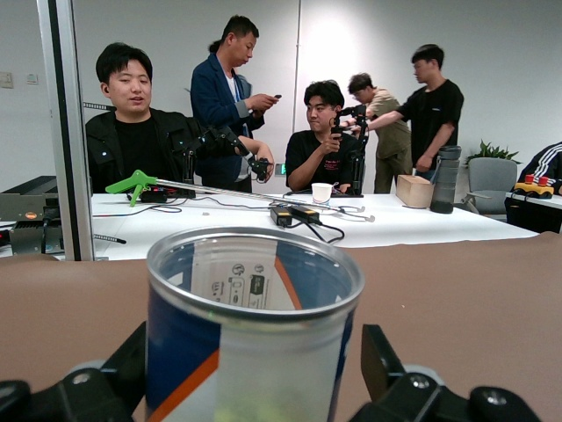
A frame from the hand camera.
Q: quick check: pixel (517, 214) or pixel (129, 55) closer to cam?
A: Pixel (129, 55)
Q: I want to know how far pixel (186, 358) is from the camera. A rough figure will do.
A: 10 centimeters
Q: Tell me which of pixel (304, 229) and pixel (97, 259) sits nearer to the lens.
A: Pixel (97, 259)
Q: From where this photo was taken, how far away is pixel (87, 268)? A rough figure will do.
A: 56 centimeters
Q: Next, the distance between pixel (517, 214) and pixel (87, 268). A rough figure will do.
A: 195 centimeters
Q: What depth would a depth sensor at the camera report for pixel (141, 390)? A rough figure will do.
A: 13 centimeters
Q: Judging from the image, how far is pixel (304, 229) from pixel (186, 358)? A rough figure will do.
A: 81 centimeters
